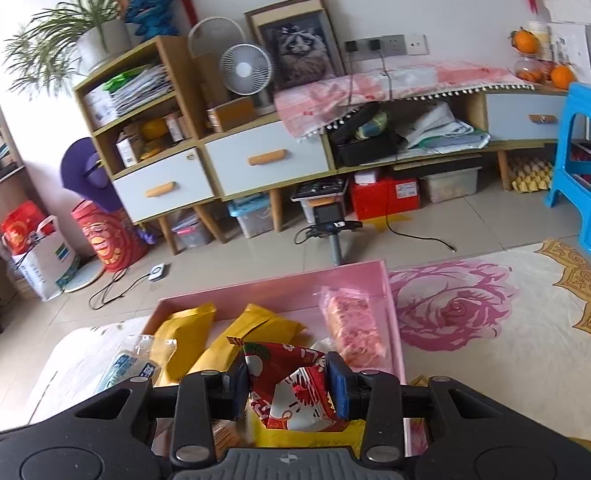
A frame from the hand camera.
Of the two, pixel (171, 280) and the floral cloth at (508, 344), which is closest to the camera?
The floral cloth at (508, 344), I think.
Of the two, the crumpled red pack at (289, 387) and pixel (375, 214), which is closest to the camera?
The crumpled red pack at (289, 387), I think.
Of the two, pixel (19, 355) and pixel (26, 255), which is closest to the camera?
Pixel (19, 355), I think.
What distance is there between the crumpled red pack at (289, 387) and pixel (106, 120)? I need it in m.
That's roughly 1.215m.
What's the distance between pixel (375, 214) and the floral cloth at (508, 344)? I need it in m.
About 0.886m.
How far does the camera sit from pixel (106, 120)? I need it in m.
Looks like 0.987m.
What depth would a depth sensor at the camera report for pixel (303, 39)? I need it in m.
1.033m or so.
